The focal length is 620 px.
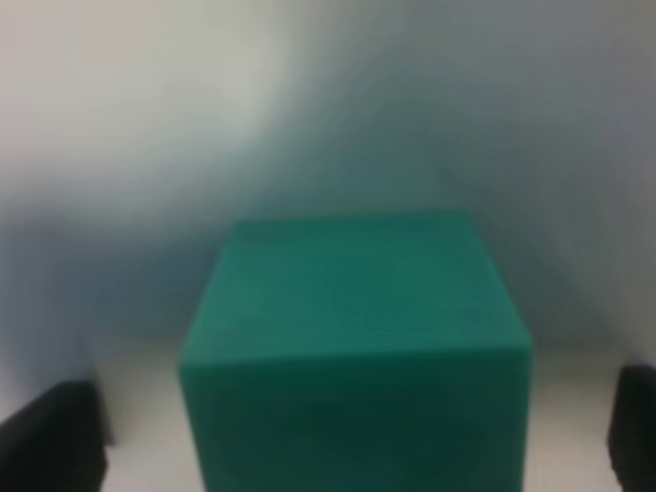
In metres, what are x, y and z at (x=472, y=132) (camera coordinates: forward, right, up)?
(0.105, 0.025, 0.020)

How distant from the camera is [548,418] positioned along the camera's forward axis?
12.9 cm

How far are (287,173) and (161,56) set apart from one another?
0.093 ft

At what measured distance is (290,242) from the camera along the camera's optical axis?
4.20 inches

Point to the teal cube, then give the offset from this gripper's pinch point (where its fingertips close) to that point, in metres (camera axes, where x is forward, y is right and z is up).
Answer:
[359,338], offset (-0.037, 0.000, 0.019)

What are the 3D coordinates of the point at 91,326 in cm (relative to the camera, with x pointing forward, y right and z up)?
(12.7, -4.8, -1.6)

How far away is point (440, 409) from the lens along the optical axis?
8.3 cm

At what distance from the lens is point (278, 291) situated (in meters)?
0.093

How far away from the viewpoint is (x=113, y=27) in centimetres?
10.2

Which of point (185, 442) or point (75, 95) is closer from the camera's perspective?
point (75, 95)

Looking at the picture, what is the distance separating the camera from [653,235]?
4.35 inches

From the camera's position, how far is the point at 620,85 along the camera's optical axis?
10.0 centimetres

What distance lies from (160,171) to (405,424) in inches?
2.45

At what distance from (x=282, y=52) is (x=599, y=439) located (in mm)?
101

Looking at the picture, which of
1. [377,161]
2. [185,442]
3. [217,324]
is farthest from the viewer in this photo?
[185,442]

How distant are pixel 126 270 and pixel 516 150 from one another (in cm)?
7.6

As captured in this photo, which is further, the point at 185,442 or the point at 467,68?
the point at 185,442

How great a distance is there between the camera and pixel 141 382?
0.132 metres
